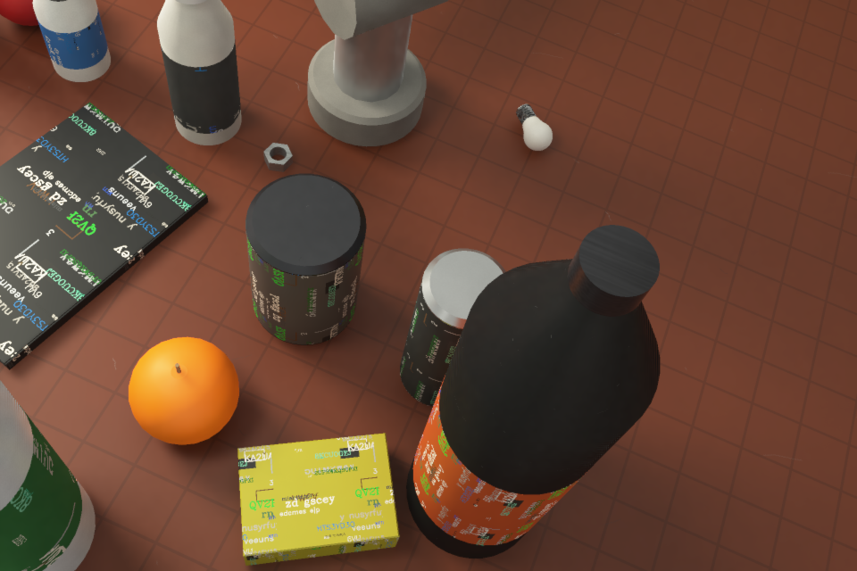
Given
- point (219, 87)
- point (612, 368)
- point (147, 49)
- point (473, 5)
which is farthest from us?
point (473, 5)

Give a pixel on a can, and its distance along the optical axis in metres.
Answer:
(442, 318), 0.506 metres

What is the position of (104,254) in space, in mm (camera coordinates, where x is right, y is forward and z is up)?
(-228, 631, 22)

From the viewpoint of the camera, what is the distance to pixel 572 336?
342 millimetres

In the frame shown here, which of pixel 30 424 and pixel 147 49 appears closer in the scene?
pixel 30 424

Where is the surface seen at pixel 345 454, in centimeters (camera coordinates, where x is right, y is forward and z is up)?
(-5.3, 56.5, -10.7)

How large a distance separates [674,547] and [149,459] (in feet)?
1.147

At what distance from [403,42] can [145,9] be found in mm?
248

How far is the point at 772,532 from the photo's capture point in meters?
0.609

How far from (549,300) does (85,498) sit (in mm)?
338

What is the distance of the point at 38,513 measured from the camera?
447 mm

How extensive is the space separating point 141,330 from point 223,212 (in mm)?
110

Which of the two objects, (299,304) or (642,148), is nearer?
(299,304)

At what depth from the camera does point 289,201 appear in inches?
21.79

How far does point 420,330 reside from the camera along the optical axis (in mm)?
538

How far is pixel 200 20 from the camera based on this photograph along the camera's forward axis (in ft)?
1.948

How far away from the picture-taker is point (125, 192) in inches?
25.85

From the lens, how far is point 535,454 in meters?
0.386
